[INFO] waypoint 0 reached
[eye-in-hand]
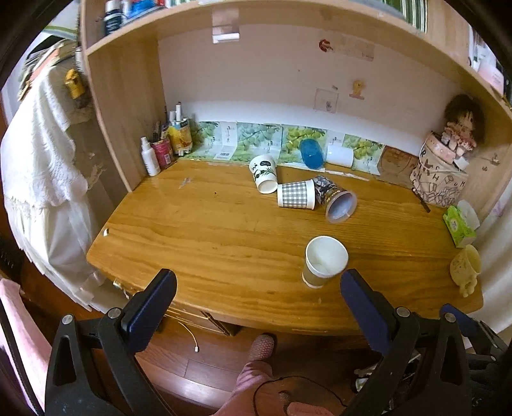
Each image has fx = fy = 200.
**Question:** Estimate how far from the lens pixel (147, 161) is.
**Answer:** 602 millimeters.

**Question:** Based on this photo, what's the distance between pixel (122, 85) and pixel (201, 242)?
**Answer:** 522 millimeters.

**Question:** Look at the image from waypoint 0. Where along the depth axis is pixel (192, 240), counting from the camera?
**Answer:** 479 millimeters.

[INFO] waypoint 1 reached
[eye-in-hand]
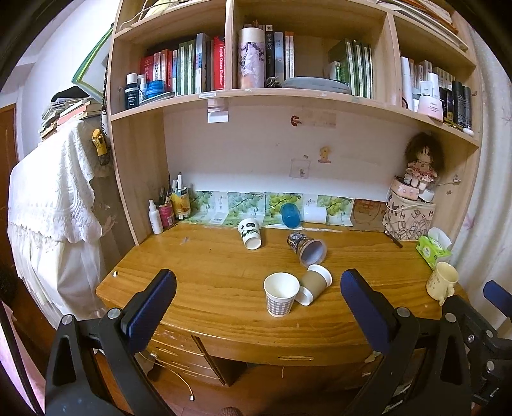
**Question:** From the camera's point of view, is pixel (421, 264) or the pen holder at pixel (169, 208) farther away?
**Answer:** The pen holder at pixel (169, 208).

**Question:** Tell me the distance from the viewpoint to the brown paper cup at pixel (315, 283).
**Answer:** 400 millimeters.

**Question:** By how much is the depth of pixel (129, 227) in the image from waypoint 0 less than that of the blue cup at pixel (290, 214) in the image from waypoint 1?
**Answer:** 211 millimeters.

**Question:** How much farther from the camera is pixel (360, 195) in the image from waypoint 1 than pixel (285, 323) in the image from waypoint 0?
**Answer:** 366 millimeters.

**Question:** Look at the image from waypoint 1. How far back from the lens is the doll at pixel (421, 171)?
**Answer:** 518 millimeters.

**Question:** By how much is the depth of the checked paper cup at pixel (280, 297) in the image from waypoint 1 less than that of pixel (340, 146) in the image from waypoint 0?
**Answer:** 308 millimeters.

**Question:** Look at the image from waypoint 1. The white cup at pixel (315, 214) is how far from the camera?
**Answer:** 726 millimeters.

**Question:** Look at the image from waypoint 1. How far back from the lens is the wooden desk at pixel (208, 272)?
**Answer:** 515 millimeters.

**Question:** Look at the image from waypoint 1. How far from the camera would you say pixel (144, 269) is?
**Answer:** 506 millimeters.

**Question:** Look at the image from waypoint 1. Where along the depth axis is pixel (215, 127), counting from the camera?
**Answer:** 676 millimeters.

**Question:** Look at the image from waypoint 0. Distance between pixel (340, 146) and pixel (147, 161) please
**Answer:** 719 millimeters.

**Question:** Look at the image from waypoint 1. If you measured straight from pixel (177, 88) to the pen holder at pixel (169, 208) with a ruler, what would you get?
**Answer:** 436 millimeters.

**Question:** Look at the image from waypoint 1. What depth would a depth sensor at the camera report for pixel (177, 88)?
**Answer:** 479 millimeters.

